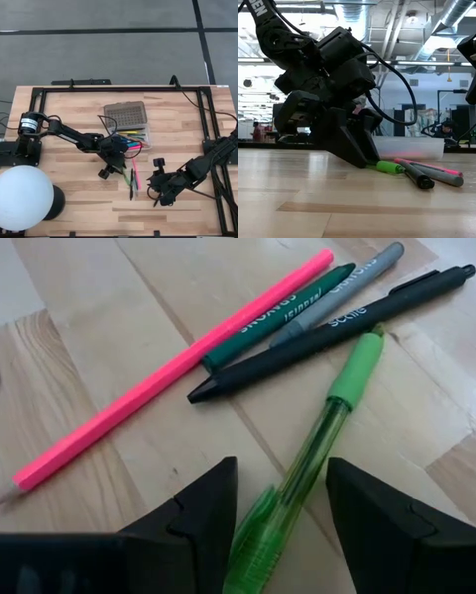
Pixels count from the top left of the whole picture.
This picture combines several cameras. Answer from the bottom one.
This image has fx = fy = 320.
| end effector tip to the green pen near column 318, row 452 distance | 1.4 cm |
